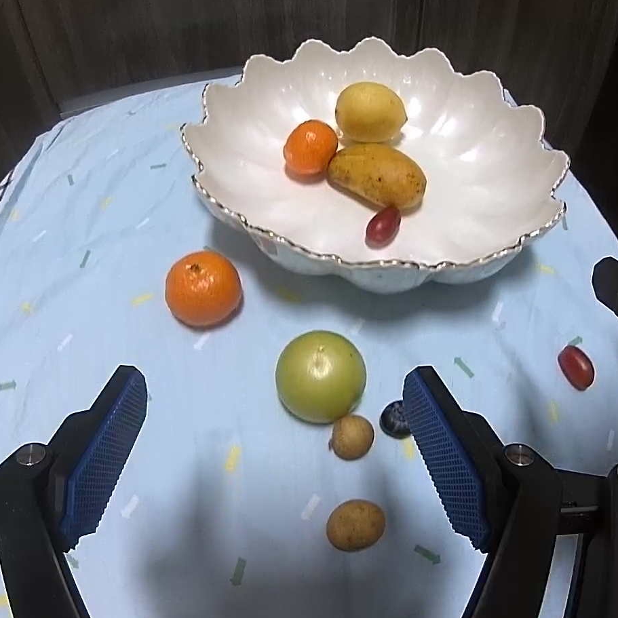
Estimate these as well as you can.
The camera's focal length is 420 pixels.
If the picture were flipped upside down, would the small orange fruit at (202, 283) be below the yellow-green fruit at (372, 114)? no
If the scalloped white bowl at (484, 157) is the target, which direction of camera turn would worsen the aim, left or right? left
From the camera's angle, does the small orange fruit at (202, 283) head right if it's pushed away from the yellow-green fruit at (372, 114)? no
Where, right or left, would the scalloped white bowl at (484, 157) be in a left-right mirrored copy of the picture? left
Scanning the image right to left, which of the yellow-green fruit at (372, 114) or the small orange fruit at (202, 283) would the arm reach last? the small orange fruit
